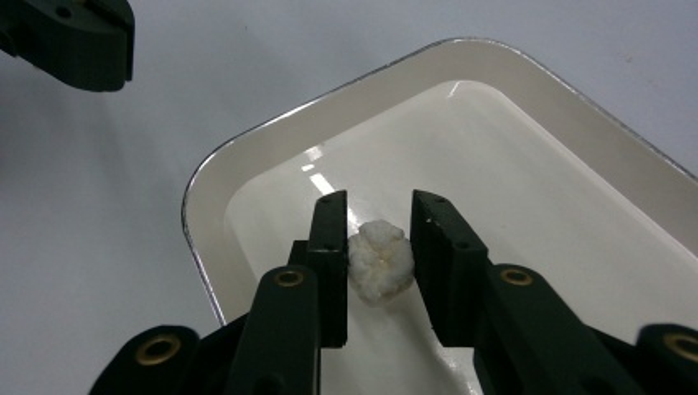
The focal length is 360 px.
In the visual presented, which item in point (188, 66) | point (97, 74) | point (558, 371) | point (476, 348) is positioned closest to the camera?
point (558, 371)

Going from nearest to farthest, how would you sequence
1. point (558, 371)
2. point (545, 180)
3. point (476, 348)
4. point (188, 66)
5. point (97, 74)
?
point (558, 371) < point (476, 348) < point (97, 74) < point (545, 180) < point (188, 66)

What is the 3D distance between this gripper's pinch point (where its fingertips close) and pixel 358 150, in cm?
4.6

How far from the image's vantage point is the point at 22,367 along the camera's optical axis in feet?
0.37

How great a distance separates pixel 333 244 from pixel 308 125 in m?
0.08

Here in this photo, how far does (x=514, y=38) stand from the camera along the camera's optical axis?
0.594 feet

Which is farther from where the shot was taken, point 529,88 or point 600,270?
point 529,88

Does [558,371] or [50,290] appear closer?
[558,371]

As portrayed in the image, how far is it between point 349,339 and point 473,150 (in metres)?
0.09

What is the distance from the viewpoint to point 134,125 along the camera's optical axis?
164 mm

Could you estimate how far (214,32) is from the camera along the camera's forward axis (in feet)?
0.65

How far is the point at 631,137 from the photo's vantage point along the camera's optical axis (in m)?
0.12

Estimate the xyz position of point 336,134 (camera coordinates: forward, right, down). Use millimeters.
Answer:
(152, -5, -27)

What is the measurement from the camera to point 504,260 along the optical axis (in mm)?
121

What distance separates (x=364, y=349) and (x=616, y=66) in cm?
17.3

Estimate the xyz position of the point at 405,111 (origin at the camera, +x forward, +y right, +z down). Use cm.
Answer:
(15.8, 2.6, -3.9)

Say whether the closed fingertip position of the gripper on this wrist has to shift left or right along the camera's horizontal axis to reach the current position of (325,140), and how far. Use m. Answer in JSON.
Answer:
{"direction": "left", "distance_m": 0.018}

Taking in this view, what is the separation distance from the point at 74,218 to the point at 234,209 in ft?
0.21

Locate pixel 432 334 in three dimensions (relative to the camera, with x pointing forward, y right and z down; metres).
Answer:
(0.110, 0.026, 0.042)

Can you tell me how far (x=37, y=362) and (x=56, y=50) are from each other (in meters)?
0.10

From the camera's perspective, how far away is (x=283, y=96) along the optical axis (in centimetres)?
16.9

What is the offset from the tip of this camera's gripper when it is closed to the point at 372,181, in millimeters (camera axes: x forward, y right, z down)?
(28, 1, -15)

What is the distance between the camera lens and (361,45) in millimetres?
184

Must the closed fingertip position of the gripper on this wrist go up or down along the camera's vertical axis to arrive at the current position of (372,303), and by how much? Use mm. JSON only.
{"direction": "down", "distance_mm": 17}

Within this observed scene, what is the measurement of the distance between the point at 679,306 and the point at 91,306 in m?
0.19

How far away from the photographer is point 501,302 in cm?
6.1

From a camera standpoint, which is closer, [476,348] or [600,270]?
[476,348]
